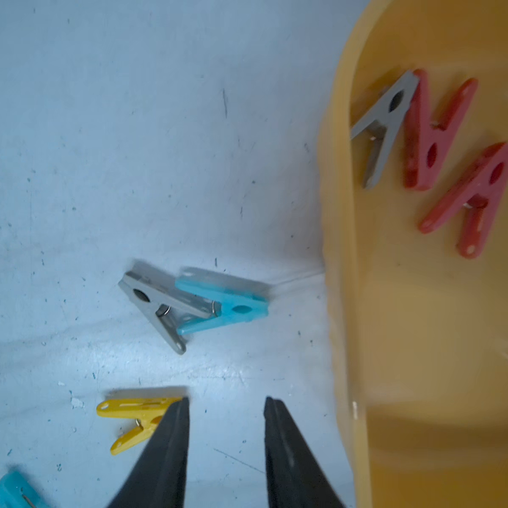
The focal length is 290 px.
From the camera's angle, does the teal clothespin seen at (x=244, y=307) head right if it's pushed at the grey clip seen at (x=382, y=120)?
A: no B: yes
B: yes
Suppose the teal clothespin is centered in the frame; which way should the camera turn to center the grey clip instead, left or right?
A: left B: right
B: right
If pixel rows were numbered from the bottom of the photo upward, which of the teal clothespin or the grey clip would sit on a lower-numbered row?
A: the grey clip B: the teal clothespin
B: the teal clothespin
